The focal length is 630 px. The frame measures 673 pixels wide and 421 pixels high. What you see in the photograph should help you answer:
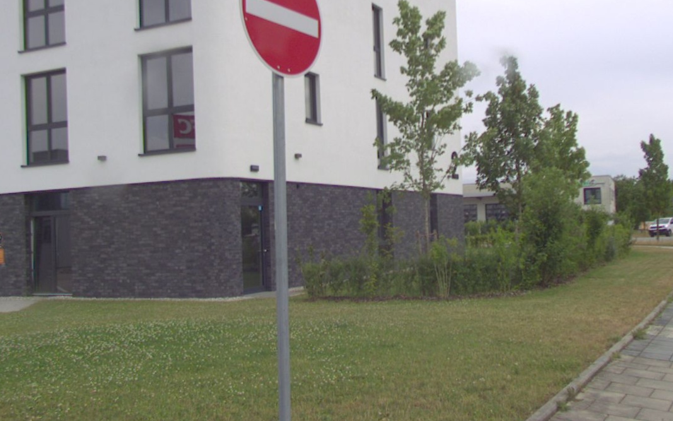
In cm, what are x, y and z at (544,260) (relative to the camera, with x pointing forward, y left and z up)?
(1338, -439, -102)

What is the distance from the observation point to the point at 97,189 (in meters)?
16.5

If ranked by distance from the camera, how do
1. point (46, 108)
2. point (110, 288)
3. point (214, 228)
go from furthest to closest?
1. point (46, 108)
2. point (110, 288)
3. point (214, 228)

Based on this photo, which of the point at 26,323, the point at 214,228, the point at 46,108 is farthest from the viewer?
the point at 46,108

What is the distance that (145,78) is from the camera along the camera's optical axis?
16424 mm

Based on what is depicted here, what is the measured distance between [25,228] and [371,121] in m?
11.4

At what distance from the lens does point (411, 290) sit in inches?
505

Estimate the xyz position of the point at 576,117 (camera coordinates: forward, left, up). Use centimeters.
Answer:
(2590, -979, 369)

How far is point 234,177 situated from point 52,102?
249 inches

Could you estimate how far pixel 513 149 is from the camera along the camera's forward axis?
765 inches

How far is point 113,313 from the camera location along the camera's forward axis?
13.2 metres

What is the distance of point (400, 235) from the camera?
76.2 ft

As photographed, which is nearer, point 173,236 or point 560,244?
point 560,244

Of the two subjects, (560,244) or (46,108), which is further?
(46,108)

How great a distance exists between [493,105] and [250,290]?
9.53 m

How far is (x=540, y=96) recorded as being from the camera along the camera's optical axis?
67.3ft

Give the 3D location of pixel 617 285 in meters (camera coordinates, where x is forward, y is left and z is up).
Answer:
(14.34, -6.33, -1.65)

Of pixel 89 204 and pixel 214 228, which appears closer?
pixel 214 228

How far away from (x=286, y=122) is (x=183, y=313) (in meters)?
6.83

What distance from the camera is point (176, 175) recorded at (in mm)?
15628

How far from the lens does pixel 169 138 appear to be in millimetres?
15894

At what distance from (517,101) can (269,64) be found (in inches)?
708

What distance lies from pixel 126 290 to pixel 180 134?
13.6 ft
